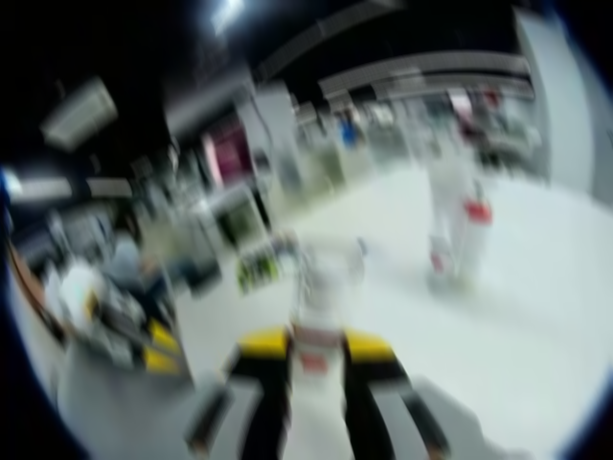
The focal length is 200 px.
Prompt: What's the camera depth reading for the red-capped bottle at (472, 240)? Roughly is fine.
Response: Around 21 centimeters.

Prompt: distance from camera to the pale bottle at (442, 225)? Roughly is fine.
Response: Around 22 centimeters.

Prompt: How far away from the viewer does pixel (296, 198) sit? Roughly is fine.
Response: Around 323 centimeters.

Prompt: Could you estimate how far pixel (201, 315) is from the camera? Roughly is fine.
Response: Around 34 centimeters.

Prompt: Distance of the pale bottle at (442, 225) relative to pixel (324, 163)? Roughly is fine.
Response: Around 348 centimeters.

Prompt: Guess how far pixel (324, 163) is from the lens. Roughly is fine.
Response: Around 343 centimeters.

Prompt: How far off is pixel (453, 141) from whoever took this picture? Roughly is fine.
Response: Around 163 centimeters.

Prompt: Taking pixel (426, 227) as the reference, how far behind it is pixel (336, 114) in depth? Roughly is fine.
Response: Around 395 centimeters.

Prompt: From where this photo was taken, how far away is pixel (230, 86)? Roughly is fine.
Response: Around 43 centimeters.

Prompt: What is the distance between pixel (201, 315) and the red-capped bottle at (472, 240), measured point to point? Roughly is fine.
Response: Around 47 centimeters.

